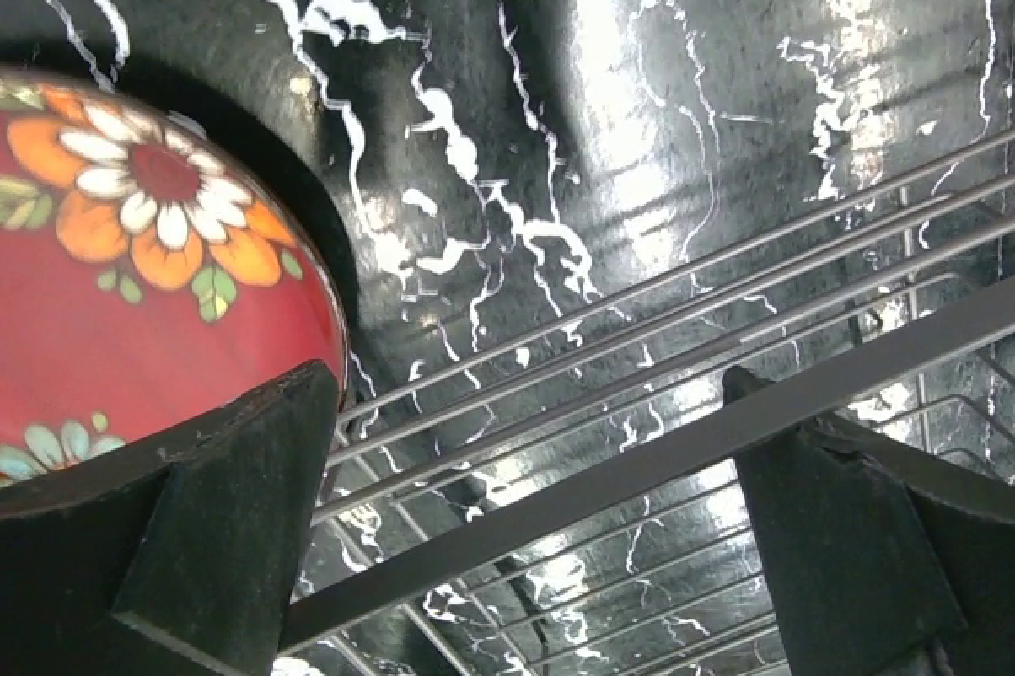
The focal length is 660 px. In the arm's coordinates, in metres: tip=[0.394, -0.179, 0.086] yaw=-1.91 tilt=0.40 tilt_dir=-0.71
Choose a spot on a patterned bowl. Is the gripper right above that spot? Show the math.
Patterned bowl: at (162, 287)
Going straight down, the gripper lands at: (533, 377)
Error right in the picture ~ -0.103 m
Error up in the picture ~ -0.006 m (measured parallel to the ground, though from here the point appears above the landing spot)
Picture right, in the arm's axes = (cos(yaw), sin(yaw)) = (cos(-1.91), sin(-1.91)) = (-0.333, -0.943)
Picture up, in the arm's axes = (-sin(yaw), cos(yaw)) = (0.943, -0.333)
Move = error right * picture right + error up * picture up = -0.103 * (-0.333, -0.943) + (-0.006) * (0.943, -0.333) = (0.029, 0.099) m
New position = tip + move = (0.394, -0.179) + (0.029, 0.099) = (0.423, -0.080) m
Distance to move = sqrt(0.029**2 + 0.099**2) = 0.103 m
Lined up (within 0.02 m)? 0.103 >= 0.02, so no
